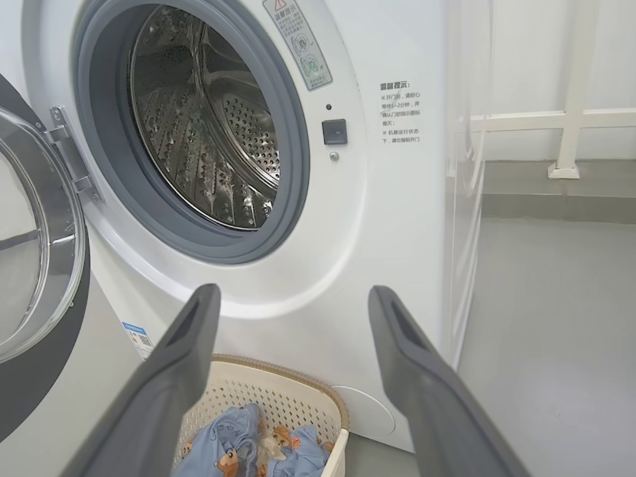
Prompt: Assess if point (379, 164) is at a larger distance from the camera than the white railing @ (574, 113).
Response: No.

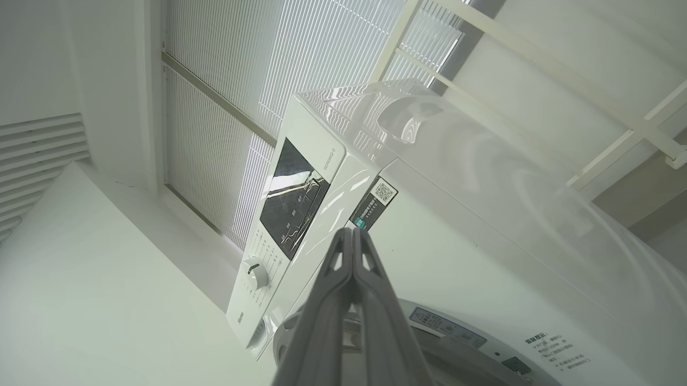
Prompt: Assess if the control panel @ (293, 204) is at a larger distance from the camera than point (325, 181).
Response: Yes.

